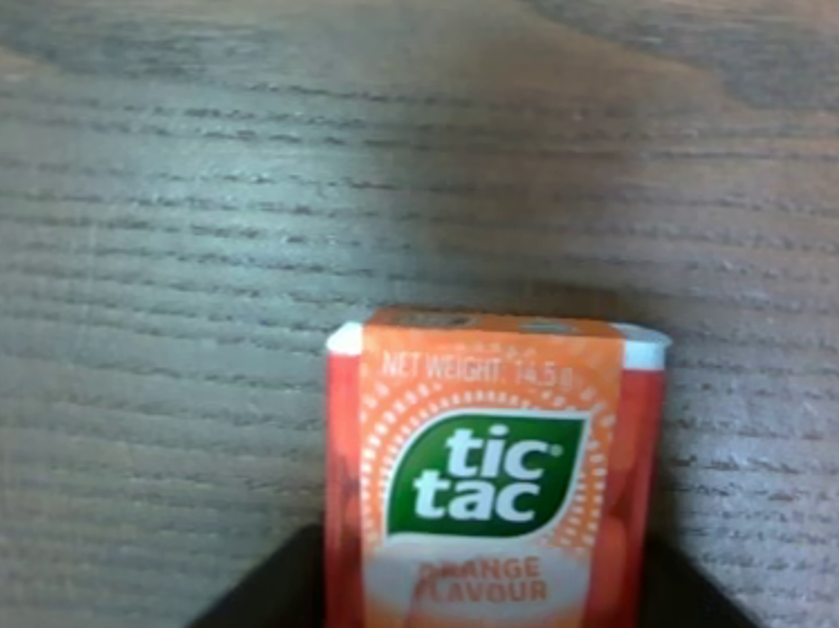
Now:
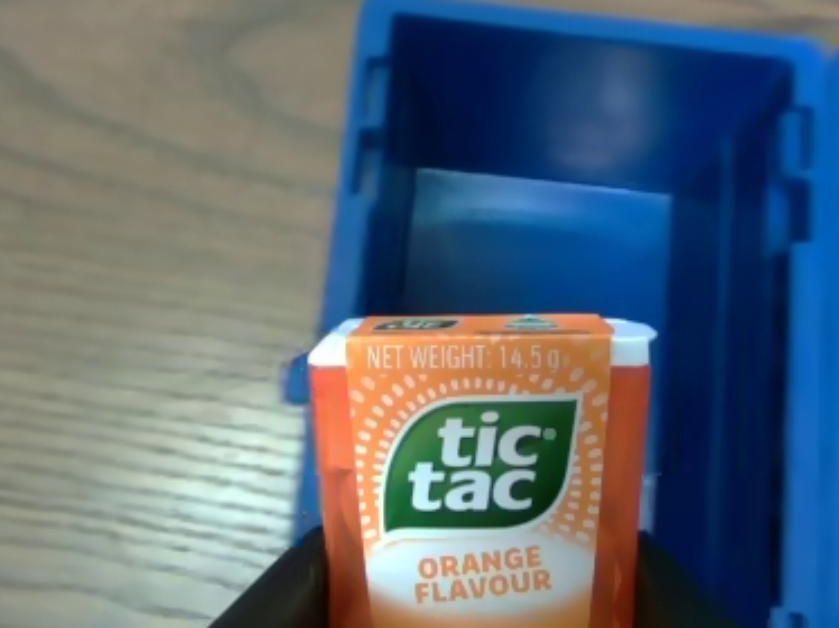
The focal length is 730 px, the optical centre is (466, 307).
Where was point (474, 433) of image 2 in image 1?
moved
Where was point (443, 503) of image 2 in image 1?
moved
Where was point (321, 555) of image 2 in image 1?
on the gripper
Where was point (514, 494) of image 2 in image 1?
moved
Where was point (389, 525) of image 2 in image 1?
moved
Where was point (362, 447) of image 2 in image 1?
moved
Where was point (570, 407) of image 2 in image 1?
moved
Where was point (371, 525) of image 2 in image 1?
moved
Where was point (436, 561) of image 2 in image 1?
moved
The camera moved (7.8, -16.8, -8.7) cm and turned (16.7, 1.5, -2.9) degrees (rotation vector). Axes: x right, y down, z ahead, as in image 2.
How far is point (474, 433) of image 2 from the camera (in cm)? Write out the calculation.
Same point in image 1: it moved, so can't triangulate
Depth by eye ≈ 7.8 cm
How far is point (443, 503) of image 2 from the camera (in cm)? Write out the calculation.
Same point in image 1: it moved, so can't triangulate
Depth by eye ≈ 7.9 cm
